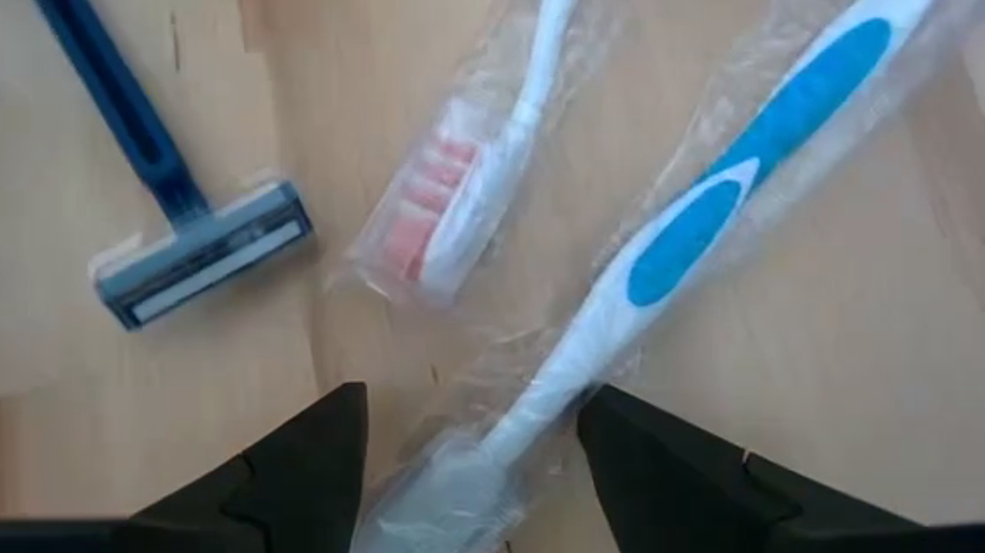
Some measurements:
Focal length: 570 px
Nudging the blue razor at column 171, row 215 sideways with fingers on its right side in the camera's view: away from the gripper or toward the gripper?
Away from the gripper.
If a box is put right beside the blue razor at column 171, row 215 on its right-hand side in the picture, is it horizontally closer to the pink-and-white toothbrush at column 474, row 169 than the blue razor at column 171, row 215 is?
Yes.
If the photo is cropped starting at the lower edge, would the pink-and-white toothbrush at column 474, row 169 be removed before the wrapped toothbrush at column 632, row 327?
No.
